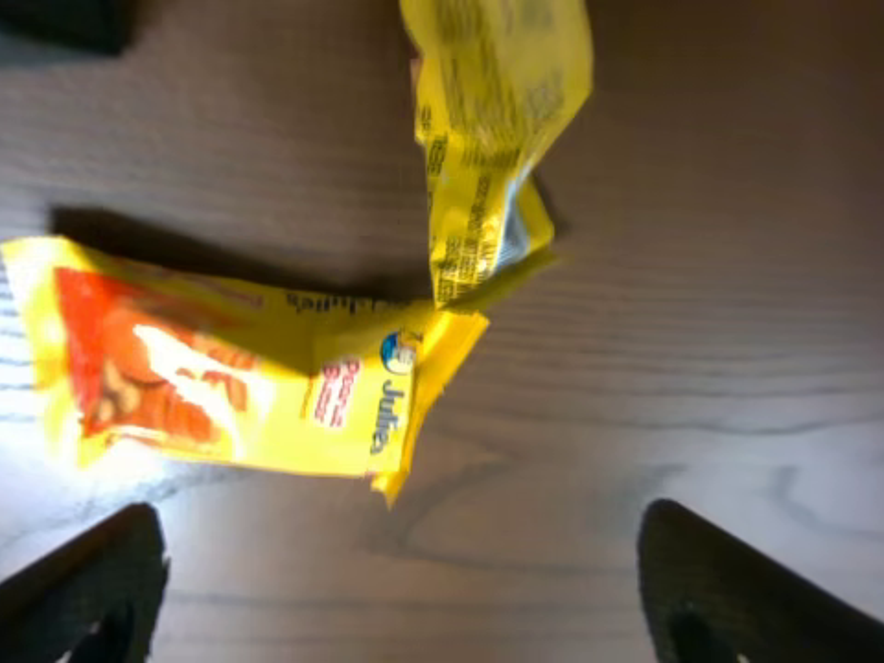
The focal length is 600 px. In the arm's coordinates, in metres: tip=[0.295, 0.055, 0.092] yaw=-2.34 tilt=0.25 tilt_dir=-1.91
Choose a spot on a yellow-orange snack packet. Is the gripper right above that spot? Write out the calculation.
Yellow-orange snack packet: pixel (232, 371)
Going straight down, the gripper lands at: (334, 376)
Error right in the picture: about -0.025 m
Error up in the picture: about 0.005 m
Picture right, in the arm's axes = (cos(yaw), sin(yaw)) = (cos(-2.34), sin(-2.34)) = (-0.696, -0.718)
Picture up, in the arm's axes = (-sin(yaw), cos(yaw)) = (0.718, -0.696)
Move = error right * picture right + error up * picture up = -0.025 * (-0.696, -0.718) + 0.005 * (0.718, -0.696) = (0.021, 0.014) m
Goal = tip + move = (0.295, 0.055) + (0.021, 0.014) = (0.316, 0.069) m
Length of the move = sqrt(0.021^2 + 0.014^2) = 0.025 m
Lined up (within 0.02 m)? 0.025 >= 0.02, so no
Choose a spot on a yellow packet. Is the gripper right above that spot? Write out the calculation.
Yellow packet: pixel (505, 67)
Going straight down, the gripper lands at: (334, 376)
Error right in the picture: about 0.039 m
Error up in the picture: about 0.076 m
Picture right, in the arm's axes = (cos(yaw), sin(yaw)) = (cos(-2.34), sin(-2.34)) = (-0.696, -0.718)
Picture up, in the arm's axes = (-sin(yaw), cos(yaw)) = (0.718, -0.696)
Move = error right * picture right + error up * picture up = 0.039 * (-0.696, -0.718) + 0.076 * (0.718, -0.696) = (0.027, -0.081) m
Goal = tip + move = (0.295, 0.055) + (0.027, -0.081) = (0.322, -0.026) m
Length of the move = sqrt(0.027^2 + (-0.081)^2) = 0.085 m
Lined up (within 0.02 m)? 0.085 >= 0.02, so no
